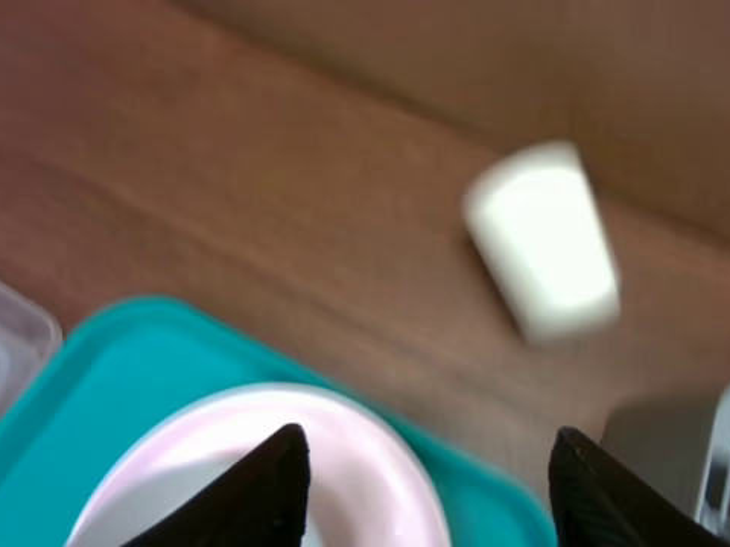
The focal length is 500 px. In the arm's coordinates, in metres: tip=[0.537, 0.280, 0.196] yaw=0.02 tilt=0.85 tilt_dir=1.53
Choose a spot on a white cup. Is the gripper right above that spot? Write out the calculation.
White cup: pixel (543, 260)
Spot straight below the gripper: (405, 475)
Offset right in the image ≈ 0.073 m
Offset up in the image ≈ 0.113 m
Image right, in the arm's axes = (cos(yaw), sin(yaw)) = (cos(0.02), sin(0.02)) = (1.000, 0.020)
Image up, in the arm's axes = (-sin(yaw), cos(yaw)) = (-0.020, 1.000)
Move = offset right · image right + offset up · image up = 0.073 · (1.000, 0.020) + 0.113 · (-0.020, 1.000) = (0.071, 0.114) m
Goal = tip + move = (0.537, 0.280) + (0.071, 0.114) = (0.608, 0.394) m
Length of the move = √(0.071² + 0.114²) = 0.134 m
Lined up (within 0.02 m)? 0.134 ≥ 0.02, so no
